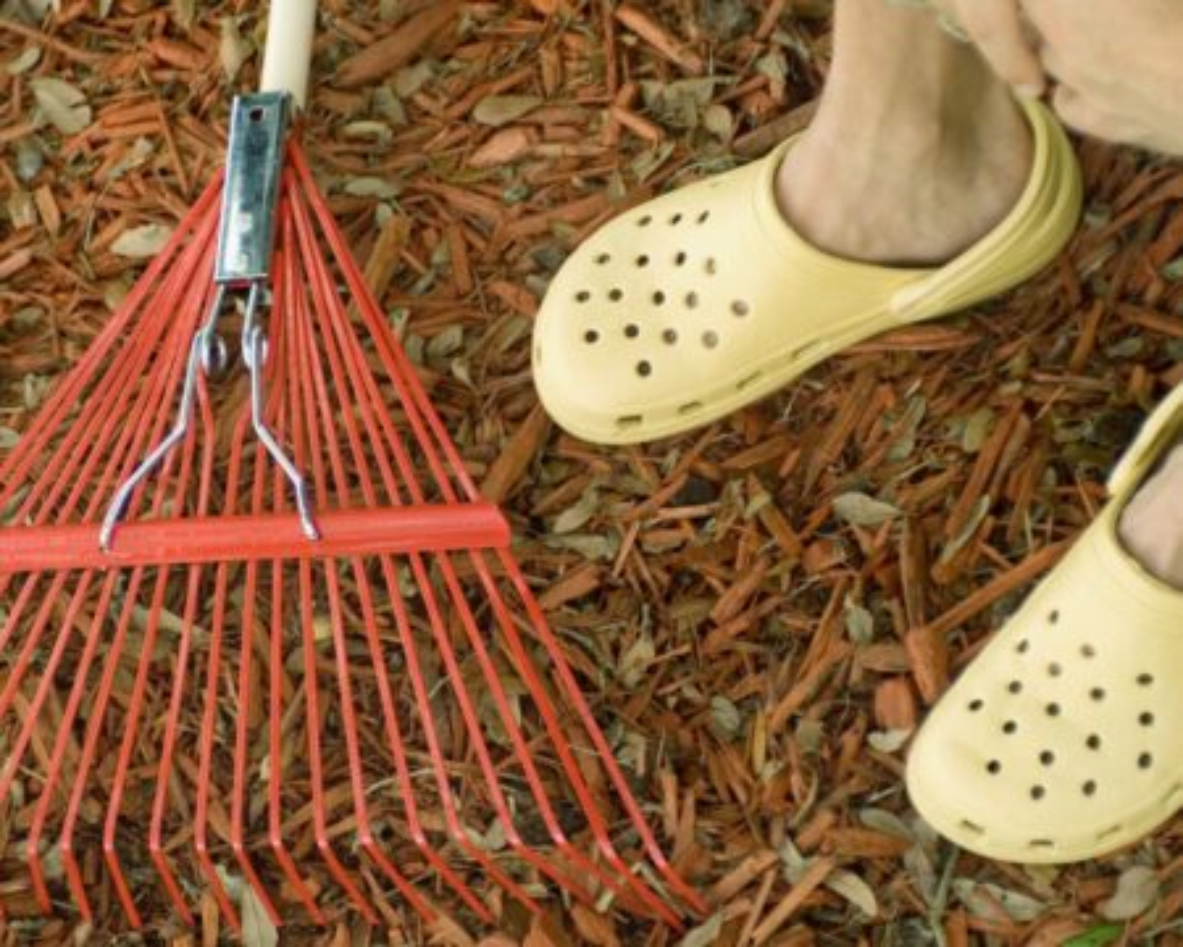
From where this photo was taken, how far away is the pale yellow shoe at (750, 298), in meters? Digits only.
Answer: 1.237
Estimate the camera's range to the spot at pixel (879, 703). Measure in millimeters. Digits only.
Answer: 1241
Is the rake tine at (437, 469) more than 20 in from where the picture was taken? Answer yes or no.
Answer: yes
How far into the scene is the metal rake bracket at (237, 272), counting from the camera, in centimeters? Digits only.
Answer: 122.6
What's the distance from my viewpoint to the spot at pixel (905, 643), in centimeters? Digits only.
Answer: 124.4
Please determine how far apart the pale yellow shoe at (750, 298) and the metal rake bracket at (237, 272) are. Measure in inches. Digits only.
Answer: 8.9
